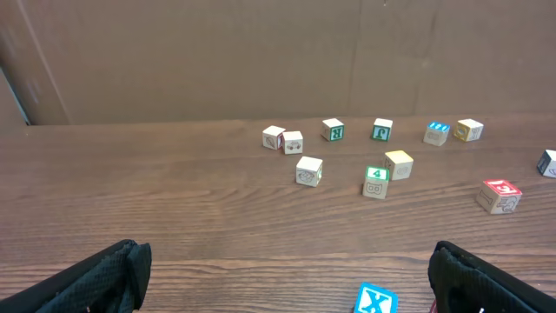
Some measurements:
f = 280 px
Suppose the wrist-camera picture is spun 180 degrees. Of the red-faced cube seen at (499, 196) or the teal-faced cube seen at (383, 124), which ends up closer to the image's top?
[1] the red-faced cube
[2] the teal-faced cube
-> 1
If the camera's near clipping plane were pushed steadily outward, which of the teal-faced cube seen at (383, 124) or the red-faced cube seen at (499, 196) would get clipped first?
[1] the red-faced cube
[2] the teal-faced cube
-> 1
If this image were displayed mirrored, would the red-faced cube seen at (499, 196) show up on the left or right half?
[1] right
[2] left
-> 2
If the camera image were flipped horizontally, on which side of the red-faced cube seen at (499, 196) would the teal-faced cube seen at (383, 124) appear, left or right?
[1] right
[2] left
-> 1
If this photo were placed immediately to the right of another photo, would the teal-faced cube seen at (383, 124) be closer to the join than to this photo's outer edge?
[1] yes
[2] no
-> 2
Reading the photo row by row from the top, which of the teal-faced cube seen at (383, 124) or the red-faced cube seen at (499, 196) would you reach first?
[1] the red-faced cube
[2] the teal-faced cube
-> 2
